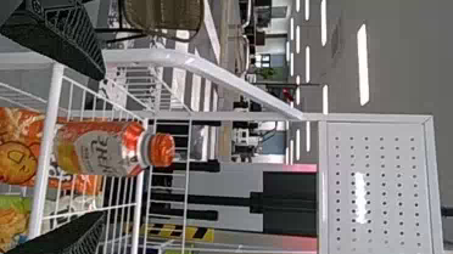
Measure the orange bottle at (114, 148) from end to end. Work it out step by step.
True span ≈ 13.5 cm
Opposite edges: (54, 148), (173, 148)
Apparent span = 173 - 54 = 119 px
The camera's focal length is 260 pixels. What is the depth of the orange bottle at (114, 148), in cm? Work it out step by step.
Depth = focal length · true span / apparent span = 260 · 13.5 / 119 = 29.5 cm
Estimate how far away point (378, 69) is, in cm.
353.6
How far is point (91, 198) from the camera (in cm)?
53.9
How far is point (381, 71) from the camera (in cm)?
344.1
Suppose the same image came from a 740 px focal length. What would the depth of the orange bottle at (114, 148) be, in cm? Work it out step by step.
Depth = focal length · true span / apparent span = 740 · 13.5 / 119 = 83.9 cm
